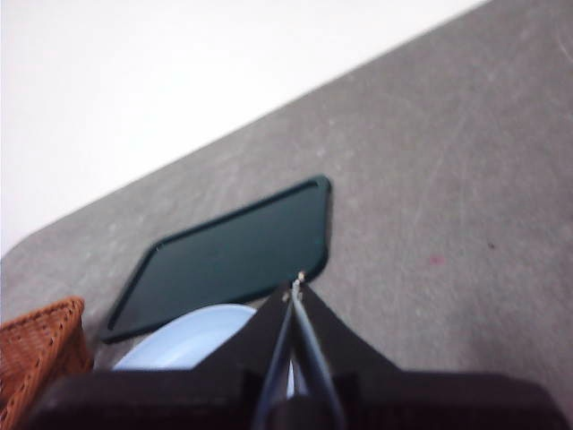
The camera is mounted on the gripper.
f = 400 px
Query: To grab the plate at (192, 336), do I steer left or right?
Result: Left.
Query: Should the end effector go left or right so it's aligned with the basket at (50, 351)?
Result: Left.
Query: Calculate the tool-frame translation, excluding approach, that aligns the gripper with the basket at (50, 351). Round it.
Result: Left: 21 centimeters, down: 16 centimeters.
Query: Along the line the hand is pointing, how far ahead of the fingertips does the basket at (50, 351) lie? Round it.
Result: About 17 centimeters.
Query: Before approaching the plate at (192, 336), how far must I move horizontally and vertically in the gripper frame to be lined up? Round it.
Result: Left: 9 centimeters, down: 15 centimeters.
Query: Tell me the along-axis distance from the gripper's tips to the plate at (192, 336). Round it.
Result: About 18 centimeters.
